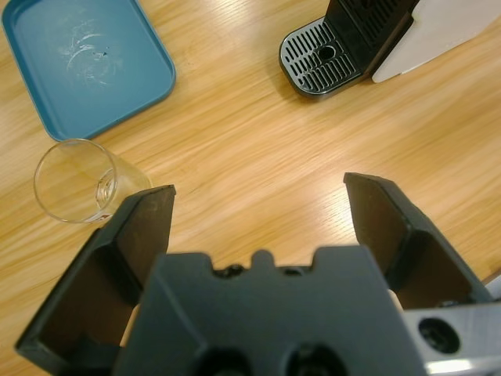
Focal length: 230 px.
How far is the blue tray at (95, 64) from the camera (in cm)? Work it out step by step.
Real size ≈ 17.2 cm
Edge pixels: (24, 80), (149, 24)
Size in pixels = √((149 − 24)² + (80 − 24)²) = 137 px
Depth = focal length × real size / size in pixels = 230 × 17.2 / 137 = 28.9 cm
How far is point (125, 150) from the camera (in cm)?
27.9
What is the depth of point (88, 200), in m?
0.27
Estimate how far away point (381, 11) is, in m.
0.20
